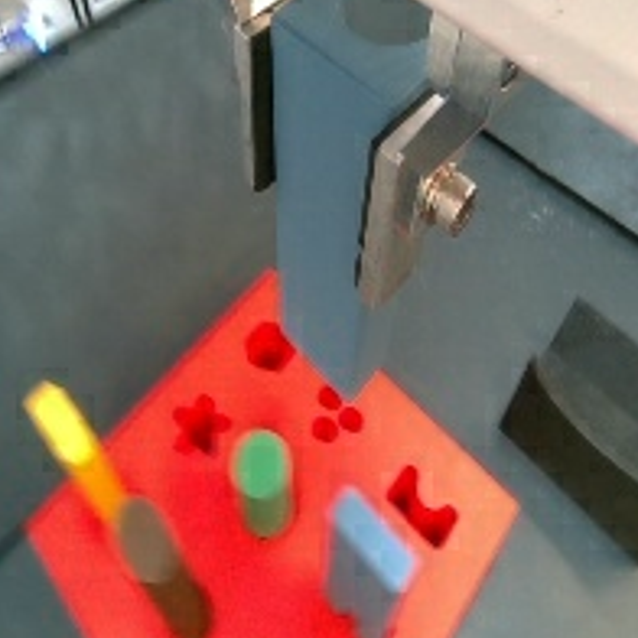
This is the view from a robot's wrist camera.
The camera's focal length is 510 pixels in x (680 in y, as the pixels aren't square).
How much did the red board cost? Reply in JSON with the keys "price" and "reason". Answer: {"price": null, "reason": "The photo doesn't show what the board cost."}
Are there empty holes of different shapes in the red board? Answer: Yes, there are.
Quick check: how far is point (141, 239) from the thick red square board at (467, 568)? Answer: 30.1 centimeters
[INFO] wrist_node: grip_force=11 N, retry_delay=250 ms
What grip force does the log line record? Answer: 11 N
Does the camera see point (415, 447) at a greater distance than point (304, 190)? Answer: yes
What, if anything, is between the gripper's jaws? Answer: The gripper is holding a tall blue-grey block.
